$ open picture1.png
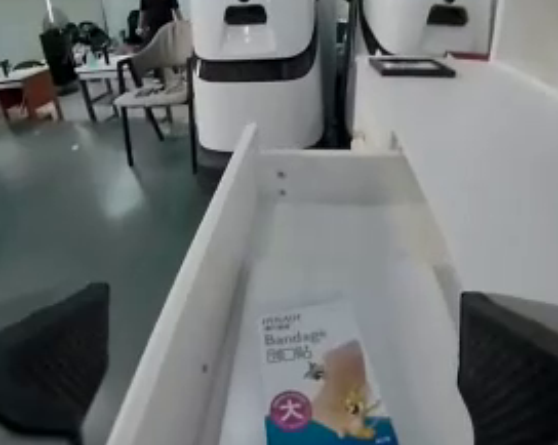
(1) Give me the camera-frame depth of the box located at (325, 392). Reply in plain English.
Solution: Somewhere near 0.230 metres.
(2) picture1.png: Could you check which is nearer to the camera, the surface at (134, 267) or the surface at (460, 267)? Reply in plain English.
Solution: Closer: the surface at (460, 267)
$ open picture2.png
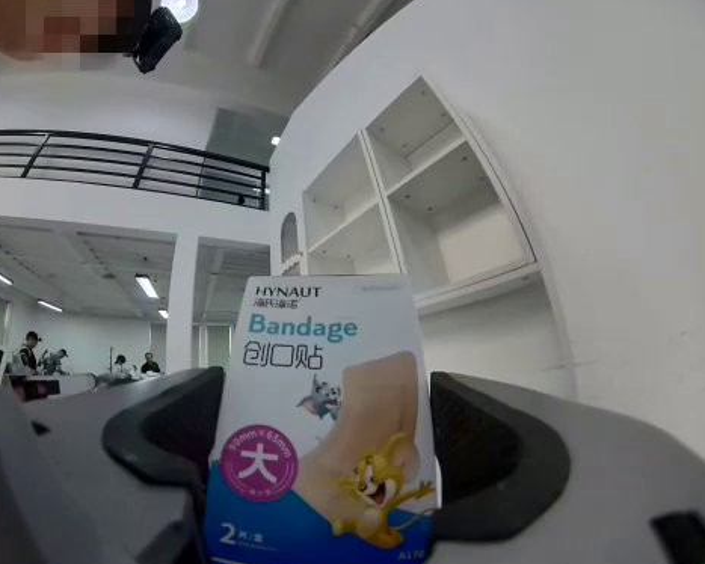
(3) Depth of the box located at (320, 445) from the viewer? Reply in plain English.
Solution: Roughly 0.070 metres.
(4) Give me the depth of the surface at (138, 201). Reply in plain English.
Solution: Roughly 1.602 metres from the viewpoint.
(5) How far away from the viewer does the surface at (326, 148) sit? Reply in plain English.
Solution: It's about 1.466 metres away.
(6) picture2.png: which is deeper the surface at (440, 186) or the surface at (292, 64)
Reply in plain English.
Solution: The surface at (292, 64) is the farther one.
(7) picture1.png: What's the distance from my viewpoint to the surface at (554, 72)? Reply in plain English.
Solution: Depth: 0.515 metres.
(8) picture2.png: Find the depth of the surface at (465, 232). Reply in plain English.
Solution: Its depth is about 0.685 metres.
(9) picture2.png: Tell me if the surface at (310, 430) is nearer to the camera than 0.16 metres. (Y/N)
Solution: Y.
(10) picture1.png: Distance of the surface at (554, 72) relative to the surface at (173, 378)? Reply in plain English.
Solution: Straight line: 0.883 metres.
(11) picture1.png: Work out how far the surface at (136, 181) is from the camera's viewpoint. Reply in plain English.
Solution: Roughly 1.691 metres from the viewpoint.
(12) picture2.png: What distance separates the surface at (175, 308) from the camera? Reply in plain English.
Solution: I'd say 1.660 metres.
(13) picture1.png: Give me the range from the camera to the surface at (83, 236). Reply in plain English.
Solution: Around 1.353 metres.
